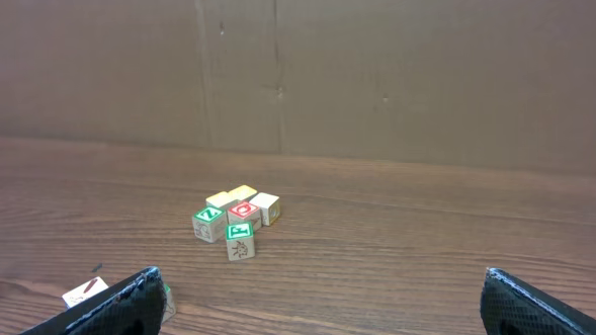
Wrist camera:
(1) teleop check: sideways distance from claw to the white block at 209,219? Roughly is fine.
Solution: Left 136 mm
(2) What is the remaining forward travel for the fingers to reach the white block at 209,219? Roughly is fine.
Solution: 261 mm
